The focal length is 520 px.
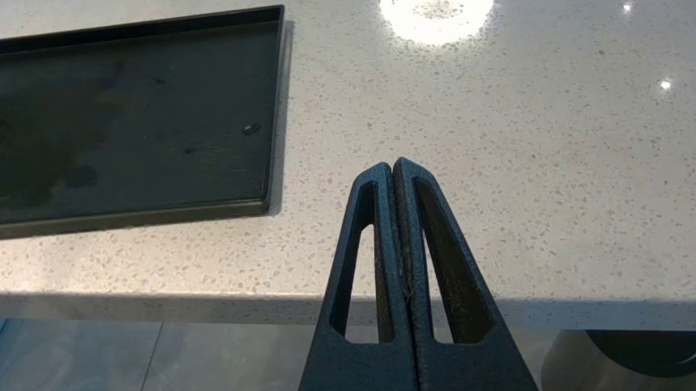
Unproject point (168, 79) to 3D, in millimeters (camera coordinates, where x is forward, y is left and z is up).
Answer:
(446, 154, 99)

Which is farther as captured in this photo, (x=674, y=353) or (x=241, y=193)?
(x=674, y=353)

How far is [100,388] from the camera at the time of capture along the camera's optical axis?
3.530 feet

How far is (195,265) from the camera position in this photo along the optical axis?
0.319m

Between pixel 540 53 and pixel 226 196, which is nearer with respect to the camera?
pixel 226 196

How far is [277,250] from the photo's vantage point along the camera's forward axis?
323 millimetres

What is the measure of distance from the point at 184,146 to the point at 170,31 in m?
0.160

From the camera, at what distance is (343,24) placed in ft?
1.565

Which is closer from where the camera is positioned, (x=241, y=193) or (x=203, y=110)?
(x=241, y=193)

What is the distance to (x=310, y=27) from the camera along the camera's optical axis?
0.481 meters

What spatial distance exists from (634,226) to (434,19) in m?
0.254

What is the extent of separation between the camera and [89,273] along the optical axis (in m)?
0.317

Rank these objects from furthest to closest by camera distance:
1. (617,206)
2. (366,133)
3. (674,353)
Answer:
(674,353) → (366,133) → (617,206)

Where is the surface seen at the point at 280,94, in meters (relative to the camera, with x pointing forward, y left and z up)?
(0.417, 0.054, 0.080)

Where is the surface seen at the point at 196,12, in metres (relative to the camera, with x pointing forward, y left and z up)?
(0.518, 0.150, 0.181)

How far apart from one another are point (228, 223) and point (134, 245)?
0.197ft

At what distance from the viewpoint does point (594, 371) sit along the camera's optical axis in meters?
0.793

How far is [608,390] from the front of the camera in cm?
79.3

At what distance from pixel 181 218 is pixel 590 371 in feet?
2.364

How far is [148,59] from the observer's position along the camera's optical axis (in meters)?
0.469

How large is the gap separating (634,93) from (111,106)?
0.412 metres

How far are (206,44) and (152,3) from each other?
115mm

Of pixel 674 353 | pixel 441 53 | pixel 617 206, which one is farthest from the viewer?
pixel 674 353
